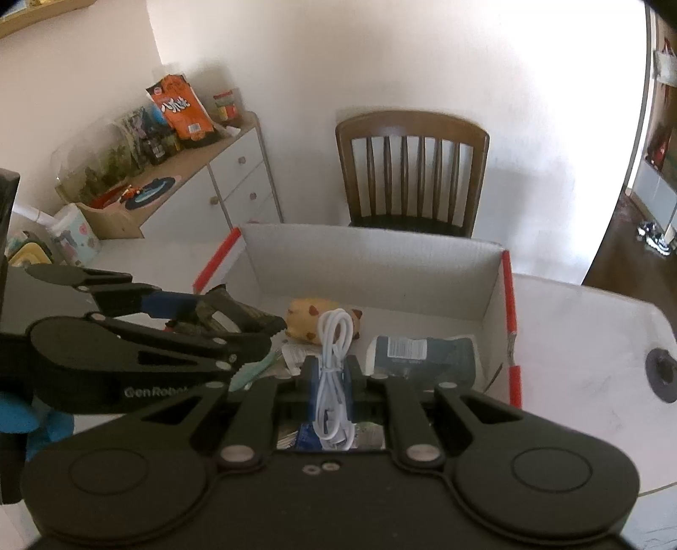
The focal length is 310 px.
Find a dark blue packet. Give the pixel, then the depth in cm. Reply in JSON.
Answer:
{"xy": [423, 351], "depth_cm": 24.5}

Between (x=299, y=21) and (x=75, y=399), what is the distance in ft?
3.308

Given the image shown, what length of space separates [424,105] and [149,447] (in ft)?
3.234

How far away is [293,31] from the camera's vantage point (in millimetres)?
695

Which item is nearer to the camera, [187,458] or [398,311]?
[187,458]

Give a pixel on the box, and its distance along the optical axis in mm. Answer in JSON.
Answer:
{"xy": [372, 258], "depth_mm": 311}

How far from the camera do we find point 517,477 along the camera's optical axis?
0.044m

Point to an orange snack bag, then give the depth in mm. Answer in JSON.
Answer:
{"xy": [182, 106], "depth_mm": 731}

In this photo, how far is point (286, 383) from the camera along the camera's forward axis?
95mm

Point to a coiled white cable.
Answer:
(334, 339)

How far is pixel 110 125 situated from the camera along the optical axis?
2.158ft

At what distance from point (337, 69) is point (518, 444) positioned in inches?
39.03

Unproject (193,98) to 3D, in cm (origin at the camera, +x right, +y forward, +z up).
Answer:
(-38.6, 70.2, 53.4)

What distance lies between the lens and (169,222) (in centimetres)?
66.0

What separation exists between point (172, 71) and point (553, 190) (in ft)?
4.643

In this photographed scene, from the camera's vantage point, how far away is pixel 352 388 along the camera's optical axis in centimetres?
9.7

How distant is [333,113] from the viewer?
88.4 centimetres

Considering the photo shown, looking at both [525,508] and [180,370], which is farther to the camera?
[180,370]

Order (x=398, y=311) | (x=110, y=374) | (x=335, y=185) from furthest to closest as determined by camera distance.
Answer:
(x=335, y=185)
(x=398, y=311)
(x=110, y=374)

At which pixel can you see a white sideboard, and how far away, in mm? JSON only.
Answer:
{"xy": [229, 186], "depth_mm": 871}

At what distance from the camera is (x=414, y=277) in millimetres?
311

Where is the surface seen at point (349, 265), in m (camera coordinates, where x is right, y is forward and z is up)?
(0.018, 0.327, 0.025)
